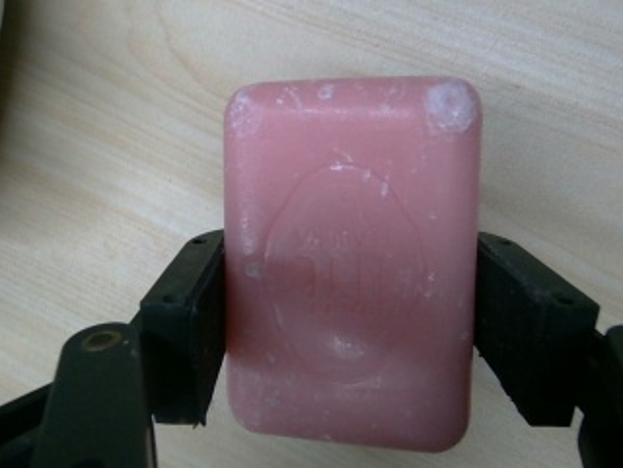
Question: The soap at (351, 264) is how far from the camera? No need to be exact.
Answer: Around 8 centimeters.

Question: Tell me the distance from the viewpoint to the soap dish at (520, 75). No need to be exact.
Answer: The camera can't see the soap dish from here.

